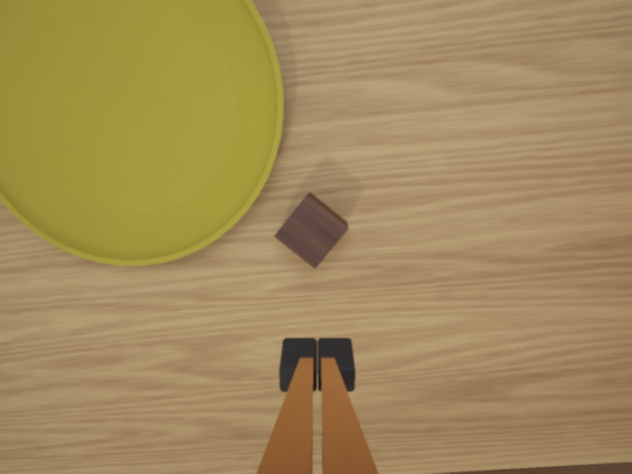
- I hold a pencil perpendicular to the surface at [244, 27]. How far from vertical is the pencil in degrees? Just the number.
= 31
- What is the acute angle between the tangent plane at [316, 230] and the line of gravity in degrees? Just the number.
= 90
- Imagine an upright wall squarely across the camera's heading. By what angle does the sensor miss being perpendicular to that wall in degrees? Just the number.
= 9
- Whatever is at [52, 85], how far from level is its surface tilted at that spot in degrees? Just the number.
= 0
